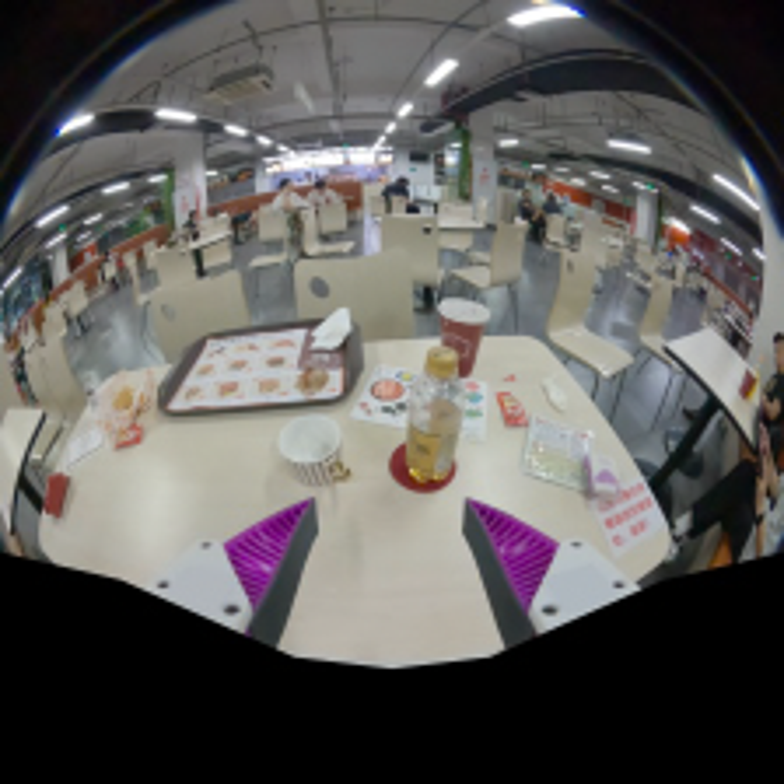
(1) Tell me if the white mug at [313, 446] would slide into a 4 centimeters opening without touching the sides. True or false?
Solution: false
(2) Give me the depth of the white mug at [313, 446].
Solution: Looks like 35.7 centimeters.
